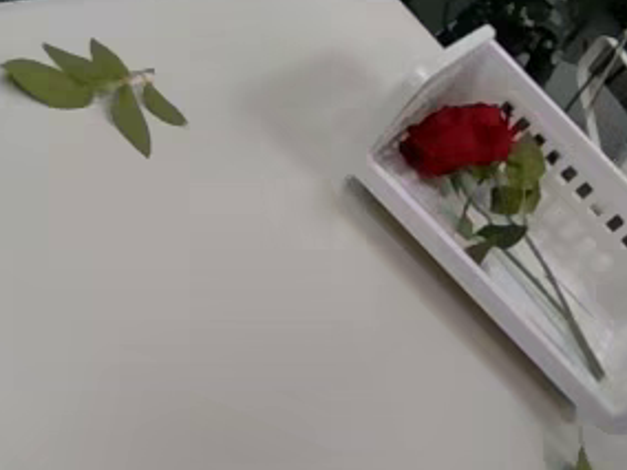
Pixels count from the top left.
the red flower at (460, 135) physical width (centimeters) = 6.7
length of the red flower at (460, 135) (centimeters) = 12.1
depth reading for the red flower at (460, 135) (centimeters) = 85.7
